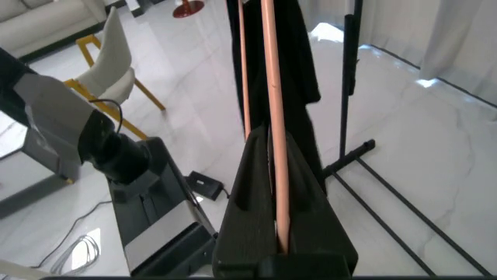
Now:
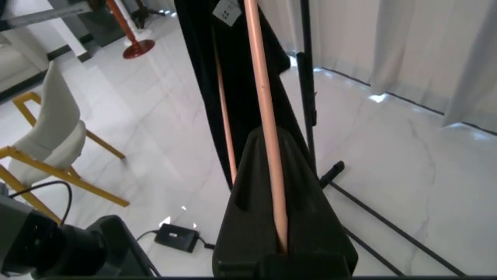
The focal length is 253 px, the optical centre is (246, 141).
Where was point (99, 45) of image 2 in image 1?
[152, 2]
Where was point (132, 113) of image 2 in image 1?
[175, 70]
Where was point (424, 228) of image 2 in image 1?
[447, 216]
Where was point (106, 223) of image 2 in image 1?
[152, 142]
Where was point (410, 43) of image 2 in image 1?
[476, 24]
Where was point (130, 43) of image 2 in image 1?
[180, 2]
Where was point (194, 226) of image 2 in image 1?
[219, 179]
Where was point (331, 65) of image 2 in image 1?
[382, 43]
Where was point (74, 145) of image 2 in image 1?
[124, 88]
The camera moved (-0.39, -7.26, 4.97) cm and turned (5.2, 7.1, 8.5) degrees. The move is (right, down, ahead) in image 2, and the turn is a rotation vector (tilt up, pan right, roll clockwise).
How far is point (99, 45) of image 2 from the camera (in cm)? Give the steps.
Match in image 1: (152, 2)
Lens distortion: small
Corrected for the turn = (152, 2) rotated by (-5.2, -7.1, -8.5) degrees = (101, 41)
Parallax in y = 41 - 45 = -4 px, too small to triangulate
Depth by eye ≈ 326.2 cm
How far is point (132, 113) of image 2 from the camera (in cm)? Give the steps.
Match in image 1: (175, 70)
Lens distortion: small
Corrected for the turn = (175, 70) rotated by (-5.2, -7.1, -8.5) degrees = (133, 105)
Parallax in y = 105 - 113 = -8 px, too small to triangulate
Depth by eye ≈ 208.0 cm
